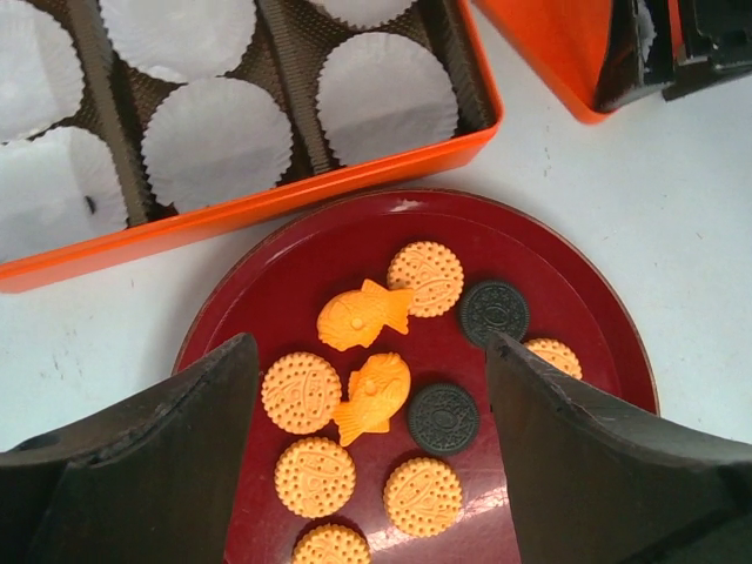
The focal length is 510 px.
If the black disc @ (444, 420) tows the tan disc @ (316, 470) behind it, which way is the pair heading in the image, left or right? Right.
Putting the black disc @ (444, 420) and the tan disc @ (316, 470) in a lunchbox without changing their sideways order in the image, on which side does the black disc @ (444, 420) end up: left or right? Right.
